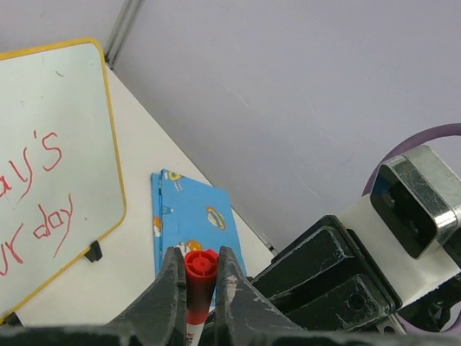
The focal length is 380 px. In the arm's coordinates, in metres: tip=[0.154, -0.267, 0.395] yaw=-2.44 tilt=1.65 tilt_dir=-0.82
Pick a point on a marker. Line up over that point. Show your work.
Marker: at (201, 260)
Going straight down, the gripper lands: below the image
Gap right in the image ≈ -0.010 m
Gap up in the image ≈ -0.015 m, ignoring height (the point only appears above the landing spot because of the viewpoint)
Image right, in the arm's axes = (cos(yaw), sin(yaw)) = (cos(-2.44), sin(-2.44)) = (-0.764, -0.645)
Image up, in the arm's axes = (-sin(yaw), cos(yaw)) = (0.645, -0.764)
Move = gap right · image right + gap up · image up = -0.010 · (-0.764, -0.645) + (-0.015) · (0.645, -0.764) = (-0.002, 0.018) m
New position = tip + move = (0.154, -0.267) + (-0.002, 0.018) = (0.152, -0.249) m
Length of the move = √((-0.002)² + 0.018²) = 0.018 m
Lined up before moving (within 0.02 m)? 0.018 < 0.02, so yes
